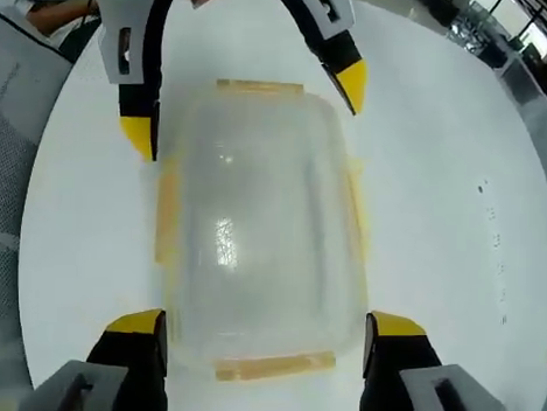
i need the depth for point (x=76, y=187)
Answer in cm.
17.8 centimeters.
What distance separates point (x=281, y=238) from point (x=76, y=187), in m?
0.199 meters.
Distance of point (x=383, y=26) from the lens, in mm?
379 millimeters.
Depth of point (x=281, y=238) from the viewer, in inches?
7.9 inches.
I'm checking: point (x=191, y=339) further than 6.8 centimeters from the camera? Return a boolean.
True
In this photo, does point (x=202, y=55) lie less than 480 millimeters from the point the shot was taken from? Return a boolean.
True
